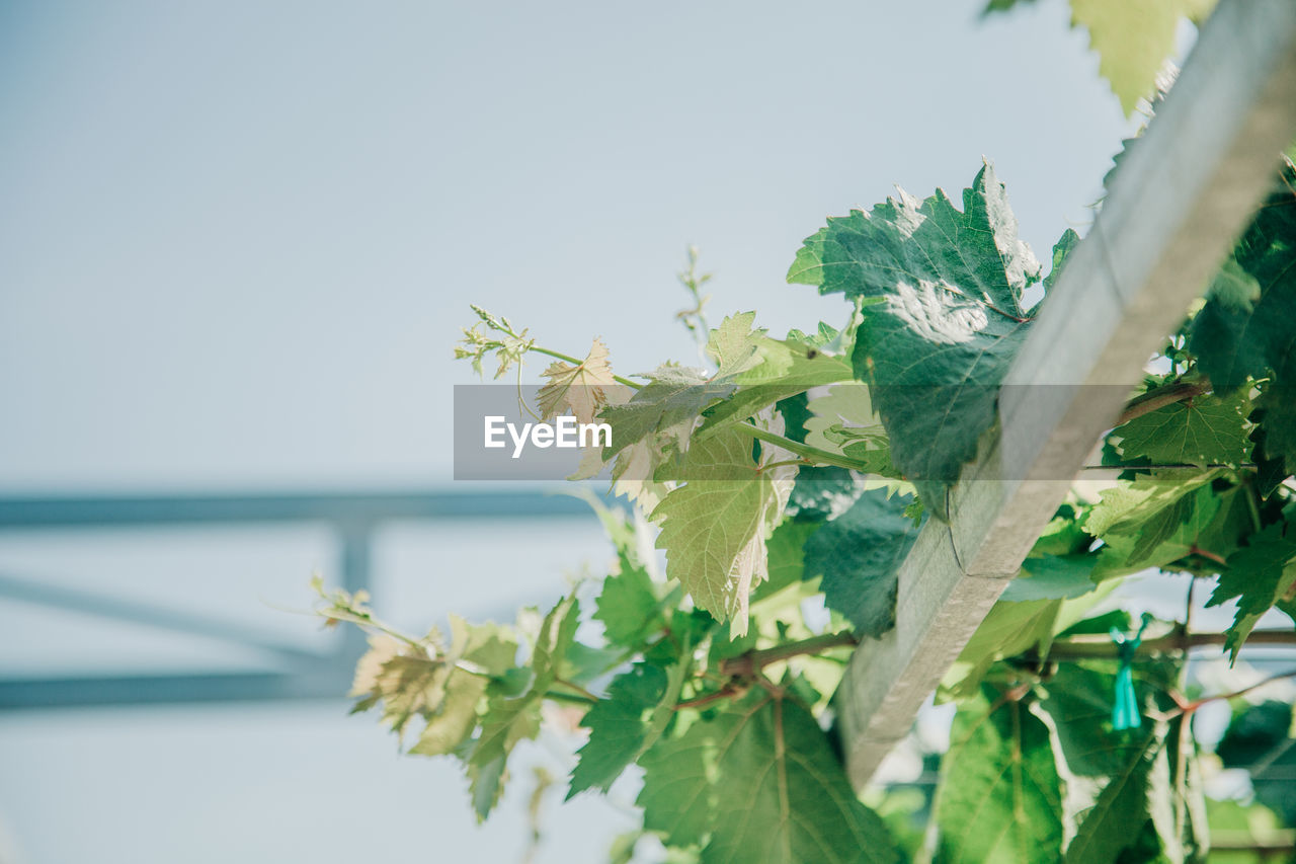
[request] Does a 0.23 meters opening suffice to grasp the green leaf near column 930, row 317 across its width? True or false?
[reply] true
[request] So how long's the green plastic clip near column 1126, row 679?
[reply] 0.056 meters
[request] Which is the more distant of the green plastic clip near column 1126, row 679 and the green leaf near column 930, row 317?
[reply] the green plastic clip
